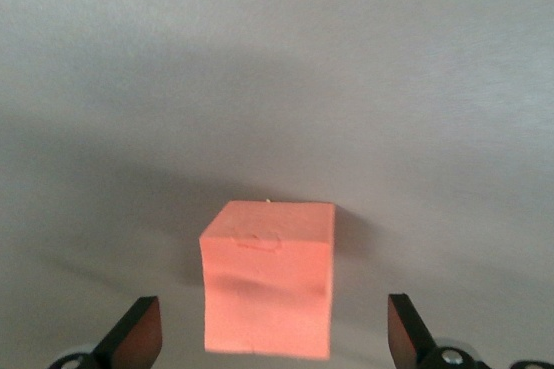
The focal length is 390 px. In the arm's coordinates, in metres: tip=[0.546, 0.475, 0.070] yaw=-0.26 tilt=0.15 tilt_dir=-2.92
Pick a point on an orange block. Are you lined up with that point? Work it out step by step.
Orange block: at (269, 280)
Spot straight below the gripper: (280, 286)
Error right in the picture ≈ -0.005 m
Error up in the picture ≈ 0.003 m
Picture right, in the arm's axes = (cos(yaw), sin(yaw)) = (cos(-0.26), sin(-0.26)) = (0.966, -0.257)
Picture up, in the arm's axes = (-sin(yaw), cos(yaw)) = (0.257, 0.966)
Move = error right × picture right + error up × picture up = -0.005 × (0.966, -0.257) + 0.003 × (0.257, 0.966) = (-0.004, 0.004) m
Target = tip + move = (0.546, 0.475) + (-0.004, 0.004) = (0.542, 0.479) m
Length of the move = √((-0.004)² + 0.004²) = 0.006 m
Lined up (within 0.02 m)? 0.006 < 0.02, so yes
